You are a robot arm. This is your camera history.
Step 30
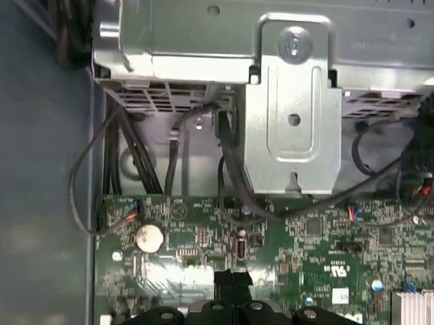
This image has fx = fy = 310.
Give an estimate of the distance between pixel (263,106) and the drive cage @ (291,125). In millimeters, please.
roughly 17 mm
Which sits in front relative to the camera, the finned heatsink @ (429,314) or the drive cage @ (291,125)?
the drive cage
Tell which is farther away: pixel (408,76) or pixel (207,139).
pixel (207,139)
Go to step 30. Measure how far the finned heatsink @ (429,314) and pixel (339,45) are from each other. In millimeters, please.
roughly 217 mm
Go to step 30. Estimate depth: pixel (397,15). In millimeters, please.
roughly 157 mm
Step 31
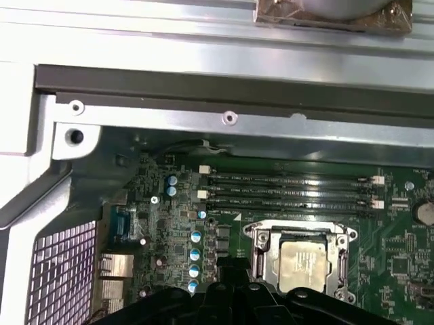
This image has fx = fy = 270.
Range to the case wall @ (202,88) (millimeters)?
roughly 88 mm
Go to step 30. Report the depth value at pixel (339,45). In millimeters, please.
roughly 155 mm
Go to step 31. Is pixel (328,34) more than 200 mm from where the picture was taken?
yep
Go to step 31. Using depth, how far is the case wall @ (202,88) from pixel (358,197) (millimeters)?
roughly 208 mm
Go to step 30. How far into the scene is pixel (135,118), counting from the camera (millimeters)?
roughly 239 mm
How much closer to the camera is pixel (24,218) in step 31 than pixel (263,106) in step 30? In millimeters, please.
52 mm
